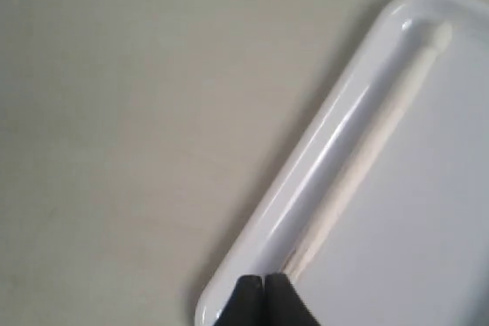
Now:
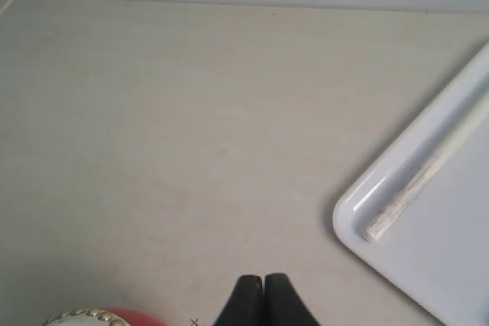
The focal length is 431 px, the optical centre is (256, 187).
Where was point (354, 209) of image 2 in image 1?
[221, 306]
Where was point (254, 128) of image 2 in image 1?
[83, 173]
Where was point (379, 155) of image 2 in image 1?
[247, 216]
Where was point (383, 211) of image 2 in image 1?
hidden
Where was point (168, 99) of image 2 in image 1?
out of view
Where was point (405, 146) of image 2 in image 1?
[276, 205]
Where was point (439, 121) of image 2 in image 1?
[318, 159]
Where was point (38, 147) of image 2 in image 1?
out of view
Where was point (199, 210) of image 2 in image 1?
[35, 306]
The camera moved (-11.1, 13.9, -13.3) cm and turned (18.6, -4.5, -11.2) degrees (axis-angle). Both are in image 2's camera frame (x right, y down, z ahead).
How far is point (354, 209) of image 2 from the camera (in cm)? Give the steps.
Same point in image 1: (221, 306)
Lens distortion: small
With the camera's turn undone = (221, 306) rotated by (-18.6, 4.5, 11.2) degrees = (211, 468)
Shift in y = 468 - 209 = 259 px
Pixels from centre = 468 - 187 = 281 px
Depth = (focal length * move down - pixels from centre * move ahead) / shift = (431 * 13.9 - 281 * (-13.3)) / 259 = (5990.9 - (-3737.3)) / 259 = 9728.2 / 259 = 37.6 cm
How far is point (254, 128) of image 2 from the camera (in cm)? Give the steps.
Same point in image 1: (83, 173)
Lens distortion: small
With the camera's turn undone = (83, 173) rotated by (-18.6, 4.5, 11.2) degrees = (109, 283)
Shift in y = 283 - 128 = 155 px
Pixels from centre = 283 - 187 = 96 px
Depth = (focal length * move down - pixels from centre * move ahead) / shift = (431 * 13.9 - 96 * (-13.3)) / 155 = (5990.9 - (-1276.8)) / 155 = 7267.7 / 155 = 46.9 cm
